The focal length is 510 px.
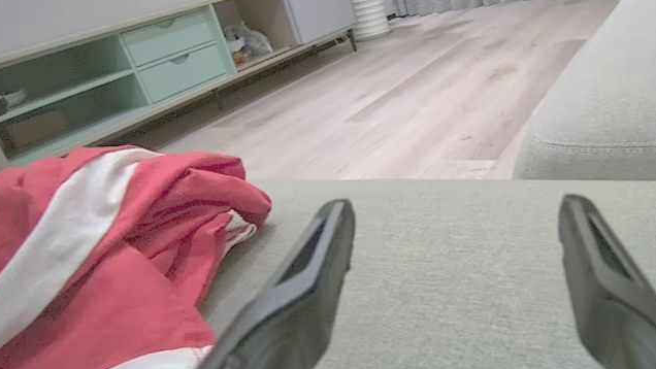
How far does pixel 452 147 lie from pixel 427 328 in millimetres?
1201

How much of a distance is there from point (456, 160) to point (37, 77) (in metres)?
1.70

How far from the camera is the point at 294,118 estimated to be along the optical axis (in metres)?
2.14

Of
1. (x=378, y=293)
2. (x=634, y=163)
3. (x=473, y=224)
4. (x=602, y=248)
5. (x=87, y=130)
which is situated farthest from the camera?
(x=87, y=130)

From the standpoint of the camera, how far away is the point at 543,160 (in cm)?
51.6

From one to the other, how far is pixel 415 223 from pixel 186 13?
2.18 m

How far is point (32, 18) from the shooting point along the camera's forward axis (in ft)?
7.24

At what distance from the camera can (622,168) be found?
0.45m

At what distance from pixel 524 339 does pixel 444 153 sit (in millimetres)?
1206

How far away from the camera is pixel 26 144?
2.13m

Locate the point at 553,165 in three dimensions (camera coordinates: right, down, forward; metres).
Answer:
(0.236, -0.020, 0.503)

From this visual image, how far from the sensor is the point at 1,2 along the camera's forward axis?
6.965 feet

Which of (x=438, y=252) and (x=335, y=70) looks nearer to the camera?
(x=438, y=252)

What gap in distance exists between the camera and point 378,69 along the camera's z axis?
2569 mm

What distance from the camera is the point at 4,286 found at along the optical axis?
0.875 ft

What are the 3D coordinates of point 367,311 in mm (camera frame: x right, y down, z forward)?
(21, 68, 276)

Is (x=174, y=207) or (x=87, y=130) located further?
(x=87, y=130)

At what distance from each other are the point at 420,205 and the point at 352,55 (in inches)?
108.91

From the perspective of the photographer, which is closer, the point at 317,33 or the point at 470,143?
the point at 470,143

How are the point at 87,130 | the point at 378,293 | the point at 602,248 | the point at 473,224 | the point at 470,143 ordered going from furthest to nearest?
the point at 87,130 → the point at 470,143 → the point at 473,224 → the point at 378,293 → the point at 602,248

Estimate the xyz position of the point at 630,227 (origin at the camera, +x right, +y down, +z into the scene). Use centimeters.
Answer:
(17.7, 2.6, 27.1)

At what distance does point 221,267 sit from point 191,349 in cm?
11.2

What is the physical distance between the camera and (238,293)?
341 mm
